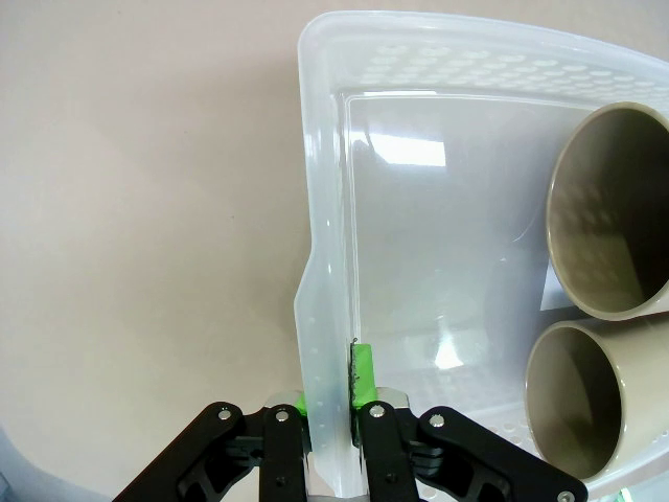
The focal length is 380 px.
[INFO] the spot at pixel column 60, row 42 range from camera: 0.168 metres
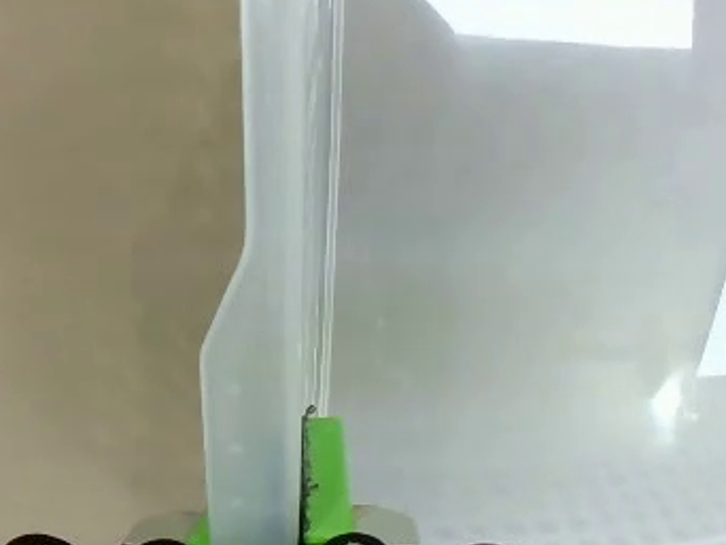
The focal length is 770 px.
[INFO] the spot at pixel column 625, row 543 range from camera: 0.218 metres
